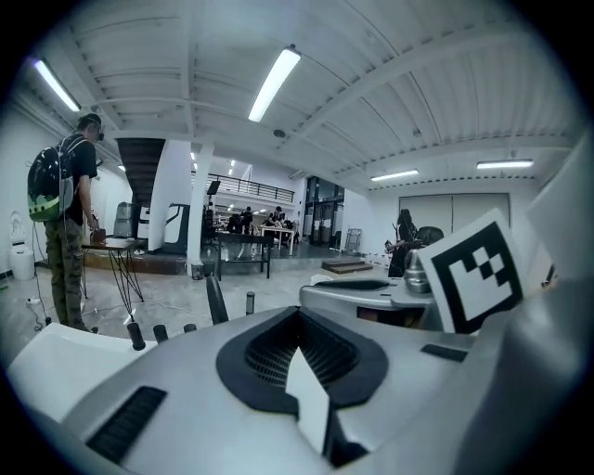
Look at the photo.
Prompt: What is the depth value of the surface at 379,245? Use metres. Tell me briefly.
Response: Close to 4.6 metres.

Prompt: i need the depth for the surface at 337,207
Use metres. Tell me briefly.
Response: The depth is 5.5 metres.

Prompt: distance the surface at 337,207 and the surface at 379,245
Use metres. Tell me briefly.
Response: Somewhere around 2.2 metres.

Prompt: Depth ordering question: the surface at 182,162 in front of the surface at 354,230 relative to the camera? Answer yes or no.
Response: yes

Prompt: In the actual world, the surface at 354,230 is how far from the surface at 403,162? Use metres. Tell me briefly.
Response: Somewhere around 3.1 metres.

Prompt: Given the surface at 342,264 and the surface at 406,155, return the one closer to the camera. Tell me briefly.
Response: That would be the surface at 406,155.

Prompt: How far does the camera sit from the surface at 403,162? Use metres. Tell me briefly.
Response: Depth: 2.6 metres.

